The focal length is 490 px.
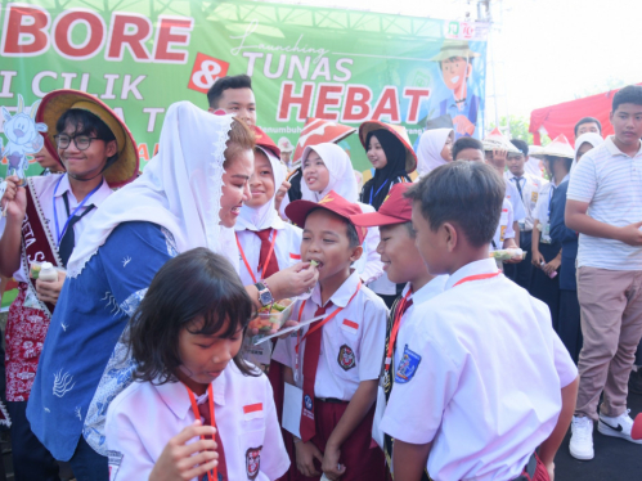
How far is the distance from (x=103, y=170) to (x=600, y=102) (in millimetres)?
9891

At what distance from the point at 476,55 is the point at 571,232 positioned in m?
2.99

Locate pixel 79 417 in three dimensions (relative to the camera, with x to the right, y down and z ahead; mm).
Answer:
(-723, 530, 1514)

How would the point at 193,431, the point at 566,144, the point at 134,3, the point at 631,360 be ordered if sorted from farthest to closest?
the point at 566,144, the point at 134,3, the point at 631,360, the point at 193,431

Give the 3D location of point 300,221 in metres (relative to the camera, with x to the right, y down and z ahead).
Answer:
(-0.10, -0.09, 2.35)

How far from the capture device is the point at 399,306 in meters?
2.08

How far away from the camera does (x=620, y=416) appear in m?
3.37

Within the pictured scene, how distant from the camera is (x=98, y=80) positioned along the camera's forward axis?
4.72m

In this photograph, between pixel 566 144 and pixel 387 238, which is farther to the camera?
pixel 566 144

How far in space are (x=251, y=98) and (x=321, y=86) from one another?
2.18 m

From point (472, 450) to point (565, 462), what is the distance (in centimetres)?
238

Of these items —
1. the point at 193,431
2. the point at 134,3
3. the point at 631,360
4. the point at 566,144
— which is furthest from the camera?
the point at 566,144

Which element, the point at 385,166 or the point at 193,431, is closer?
the point at 193,431

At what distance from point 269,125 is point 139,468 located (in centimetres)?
469

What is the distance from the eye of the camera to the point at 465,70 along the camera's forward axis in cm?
601

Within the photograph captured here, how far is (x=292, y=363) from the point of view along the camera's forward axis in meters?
2.20

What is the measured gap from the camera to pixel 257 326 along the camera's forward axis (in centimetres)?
159

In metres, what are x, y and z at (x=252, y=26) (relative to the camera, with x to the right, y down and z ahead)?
(-0.71, -2.25, 5.21)

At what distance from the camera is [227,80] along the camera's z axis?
351cm

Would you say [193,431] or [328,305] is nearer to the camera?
[193,431]

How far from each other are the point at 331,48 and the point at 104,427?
5002mm

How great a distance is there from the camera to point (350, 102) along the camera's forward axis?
5674 mm

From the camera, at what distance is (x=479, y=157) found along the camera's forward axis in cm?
377
